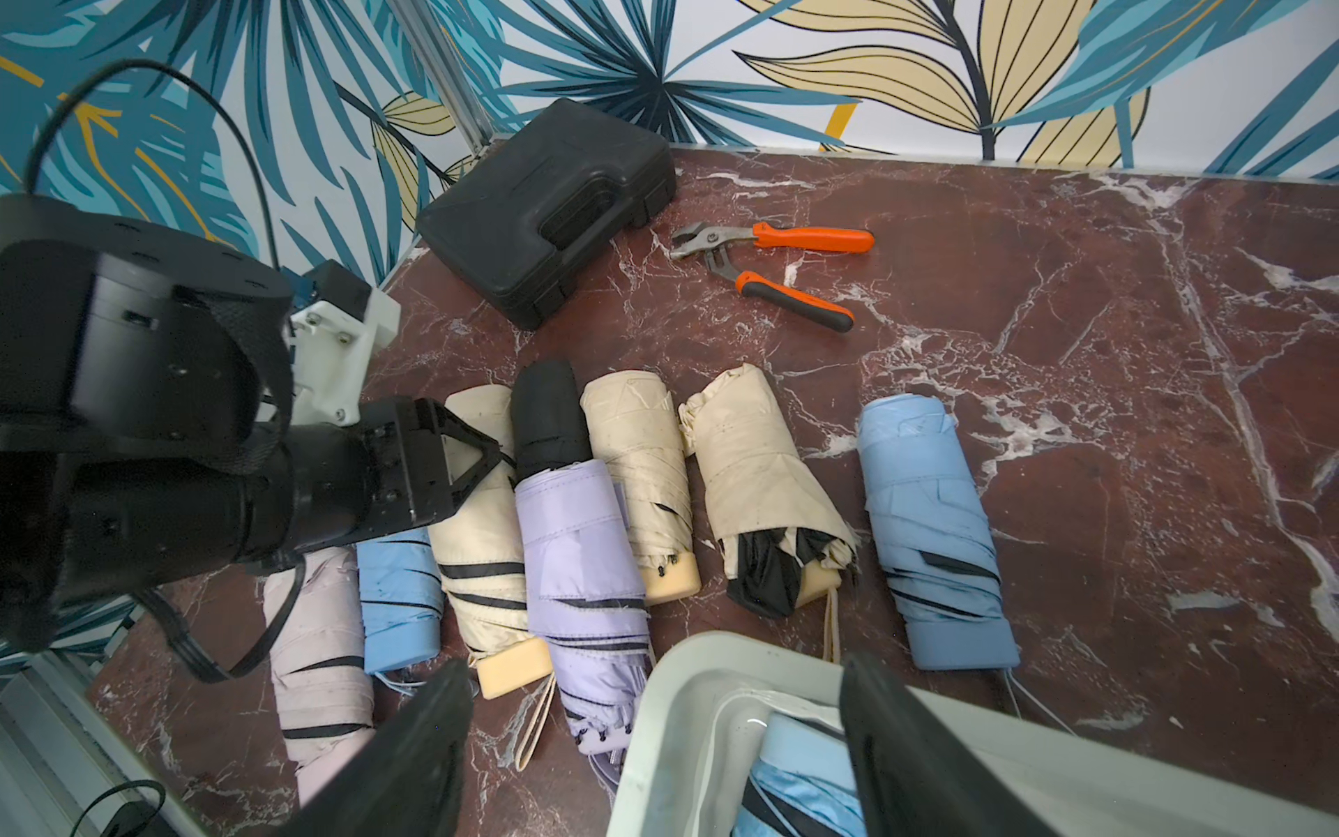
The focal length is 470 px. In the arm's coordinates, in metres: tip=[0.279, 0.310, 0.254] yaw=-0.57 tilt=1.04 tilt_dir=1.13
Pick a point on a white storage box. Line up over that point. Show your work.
White storage box: pixel (674, 680)
Where the gripper would land: (737, 715)
Gap right in the picture ≈ -0.014 m
Gap up in the picture ≈ 0.007 m
Picture right, in the arm's axes = (cos(yaw), sin(yaw)) = (cos(-0.57), sin(-0.57)) = (0.842, -0.540)
Picture up, in the arm's axes = (-sin(yaw), cos(yaw)) = (0.540, 0.842)
Move = gap right × picture right + gap up × picture up = -0.014 × (0.842, -0.540) + 0.007 × (0.540, 0.842) = (-0.008, 0.013) m
Goal = tip + move = (0.279, 0.310) + (-0.008, 0.013) = (0.271, 0.323) m
Distance to move = √((-0.008)² + 0.013²) = 0.015 m
Lined up already (within 0.02 m)? 0.015 < 0.02, so yes
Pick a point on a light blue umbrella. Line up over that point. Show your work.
Light blue umbrella: pixel (805, 791)
Where the gripper would land: (737, 715)
Gap right in the picture ≈ 0.032 m
Gap up in the picture ≈ -0.030 m
Picture right, in the arm's axes = (cos(yaw), sin(yaw)) = (cos(-0.57), sin(-0.57)) = (0.842, -0.540)
Picture up, in the arm's axes = (-sin(yaw), cos(yaw)) = (0.540, 0.842)
Move = gap right × picture right + gap up × picture up = 0.032 × (0.842, -0.540) + (-0.030) × (0.540, 0.842) = (0.011, -0.043) m
Goal = tip + move = (0.279, 0.310) + (0.011, -0.043) = (0.290, 0.267) m
Distance to move = √(0.011² + (-0.043)²) = 0.044 m
Lined up already (within 0.02 m)? 0.044 ≥ 0.02, so no
